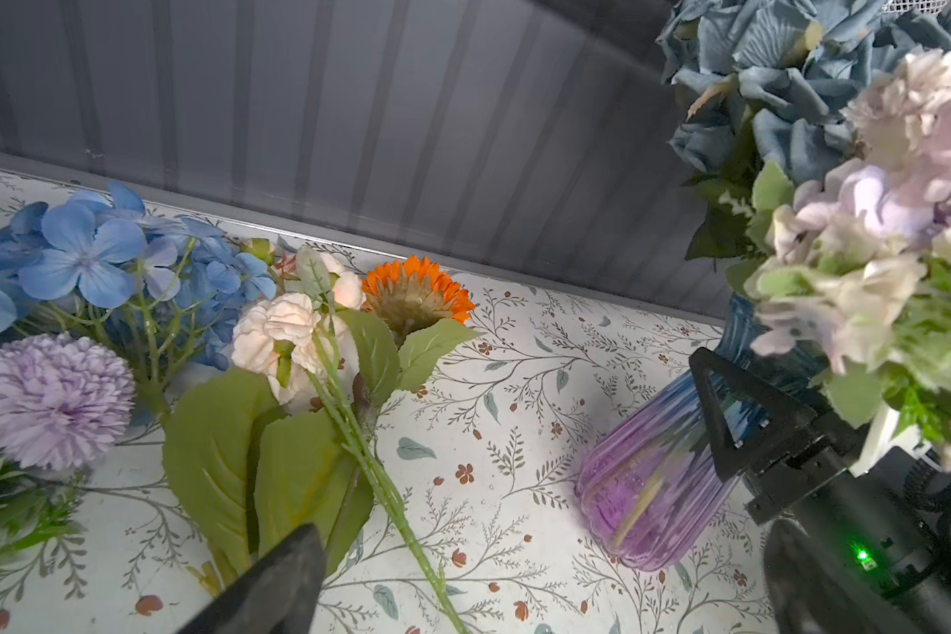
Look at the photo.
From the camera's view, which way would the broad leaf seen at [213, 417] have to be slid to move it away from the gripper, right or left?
left

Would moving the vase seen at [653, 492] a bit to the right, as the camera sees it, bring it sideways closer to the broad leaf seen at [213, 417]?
no

